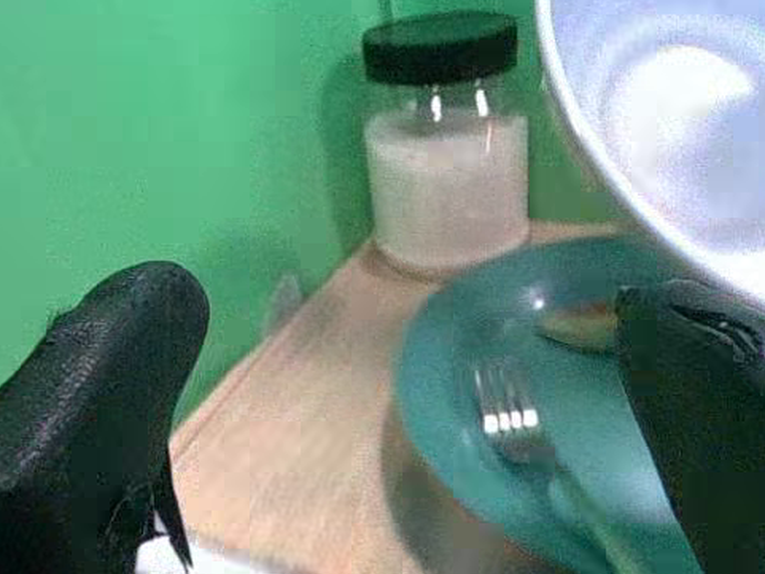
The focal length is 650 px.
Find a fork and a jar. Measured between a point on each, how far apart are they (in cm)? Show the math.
Fork: pixel (527, 436), depth: about 28.0 cm
Jar: pixel (447, 148), depth: about 40.1 cm
Offset in the image plane: about 14.3 cm
Depth offset = 40.1 - 28.0 = 12.1 cm
Straight-line distance = sqrt(offset in the image plane^2 + depth offset^2) = sqrt(14.3^2 + 12.1^2) = 18.7 cm
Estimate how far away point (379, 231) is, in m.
0.45
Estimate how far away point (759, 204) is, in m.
0.22
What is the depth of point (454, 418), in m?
0.29
